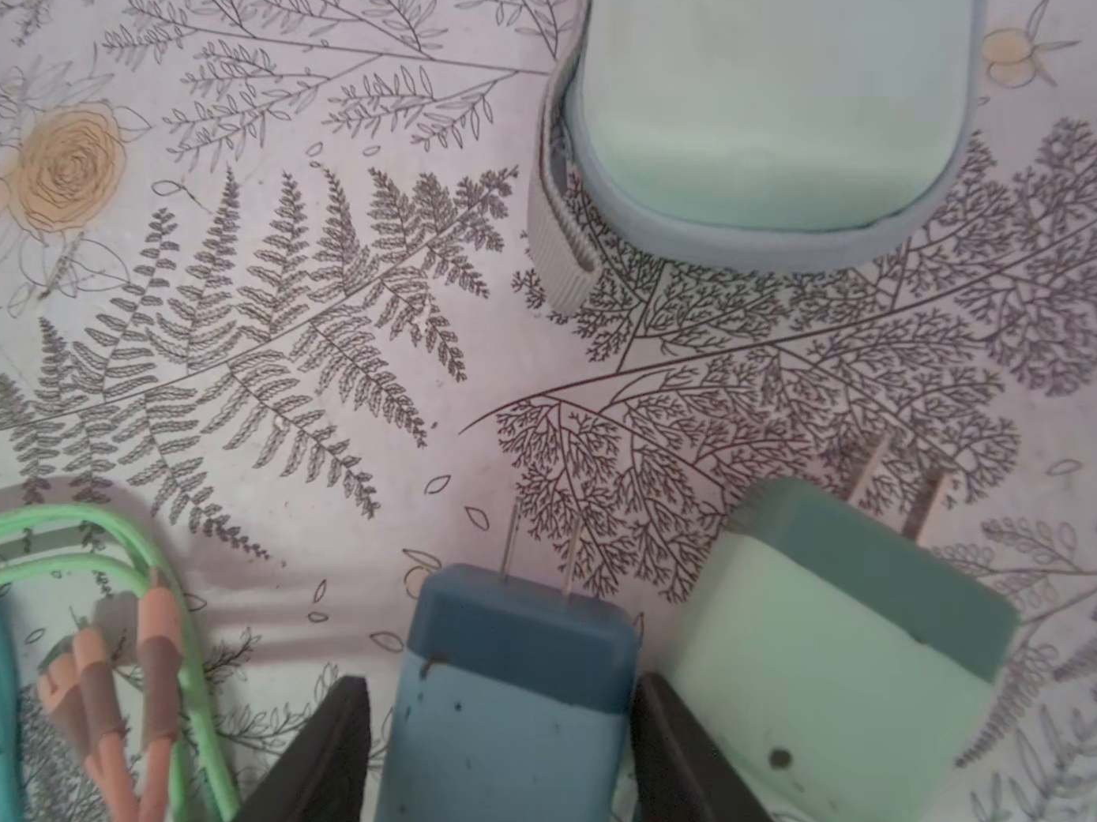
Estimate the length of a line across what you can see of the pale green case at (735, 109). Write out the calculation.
Real size: about 7.2 cm
Opposite edges: (564, 109), (973, 109)
Apparent size = 973 - 564 = 409 px
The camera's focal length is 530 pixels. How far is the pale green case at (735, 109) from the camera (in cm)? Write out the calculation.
Distance from the camera = focal length * real size / apparent size = 530 * 7.2 / 409 = 9.3 cm
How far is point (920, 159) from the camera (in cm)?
9.1
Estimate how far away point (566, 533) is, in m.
0.12
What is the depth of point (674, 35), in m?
0.09
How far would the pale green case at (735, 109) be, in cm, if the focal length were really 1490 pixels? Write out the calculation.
Distance from the camera = focal length * real size / apparent size = 1490 * 7.2 / 409 = 26.2 cm
